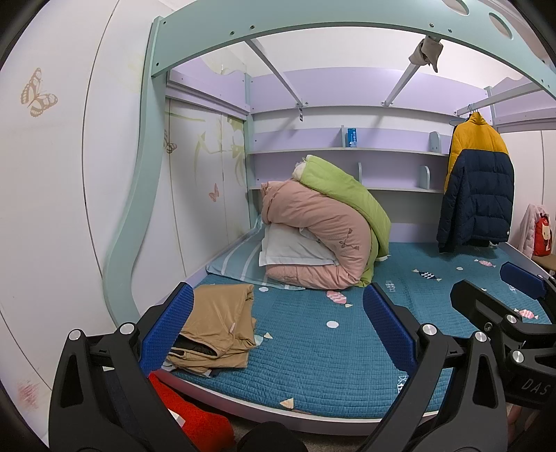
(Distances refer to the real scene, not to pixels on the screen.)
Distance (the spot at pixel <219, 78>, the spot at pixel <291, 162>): 71.2 centimeters
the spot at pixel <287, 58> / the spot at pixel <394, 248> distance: 149.2 centimeters
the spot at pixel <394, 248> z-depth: 123.0 centimeters
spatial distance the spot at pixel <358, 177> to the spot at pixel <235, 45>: 123.3 centimeters
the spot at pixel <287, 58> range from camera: 116.1 centimeters
